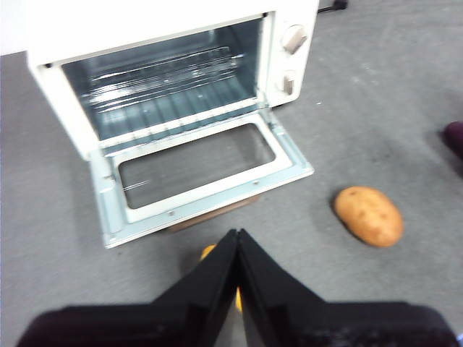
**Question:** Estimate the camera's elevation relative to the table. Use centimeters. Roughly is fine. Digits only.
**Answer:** 43

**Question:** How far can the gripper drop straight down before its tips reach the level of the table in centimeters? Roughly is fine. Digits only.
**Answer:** 31

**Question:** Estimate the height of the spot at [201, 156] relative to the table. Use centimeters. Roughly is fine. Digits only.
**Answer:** 0

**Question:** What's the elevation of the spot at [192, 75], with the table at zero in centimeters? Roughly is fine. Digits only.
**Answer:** 4

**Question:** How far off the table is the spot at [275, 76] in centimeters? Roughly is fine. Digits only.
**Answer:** 9

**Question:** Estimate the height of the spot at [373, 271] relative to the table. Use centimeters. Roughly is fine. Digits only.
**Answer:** 0

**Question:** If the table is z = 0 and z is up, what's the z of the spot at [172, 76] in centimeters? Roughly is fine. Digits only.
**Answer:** 4

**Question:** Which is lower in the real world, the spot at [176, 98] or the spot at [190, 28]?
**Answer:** spot at [176, 98]

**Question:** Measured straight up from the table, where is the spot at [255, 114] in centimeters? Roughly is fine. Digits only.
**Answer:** 4

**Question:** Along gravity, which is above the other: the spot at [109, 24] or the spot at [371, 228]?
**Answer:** spot at [109, 24]

